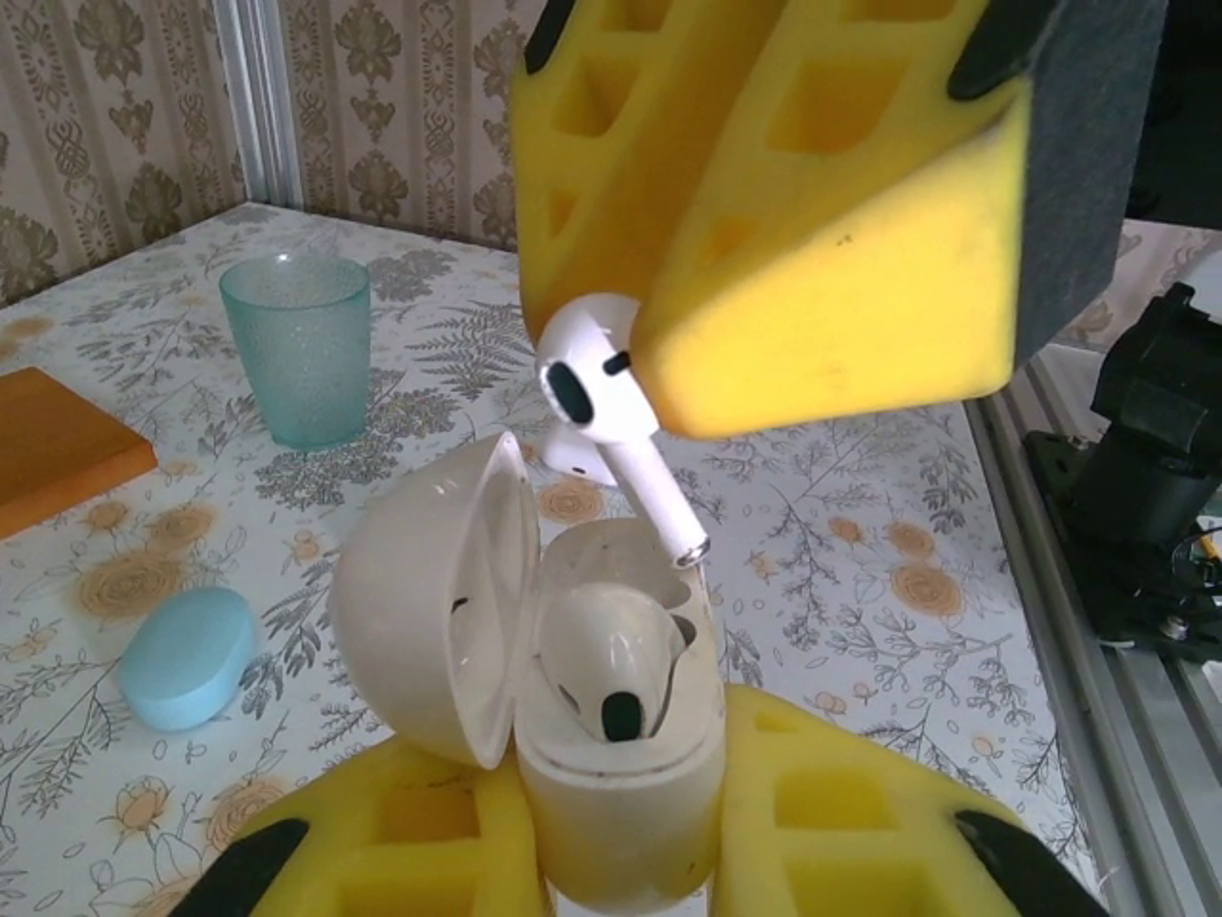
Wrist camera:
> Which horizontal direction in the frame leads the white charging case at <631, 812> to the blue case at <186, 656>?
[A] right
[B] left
B
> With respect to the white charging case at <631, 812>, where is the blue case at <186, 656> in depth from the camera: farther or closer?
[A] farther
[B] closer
A
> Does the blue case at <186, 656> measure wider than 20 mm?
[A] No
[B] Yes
B
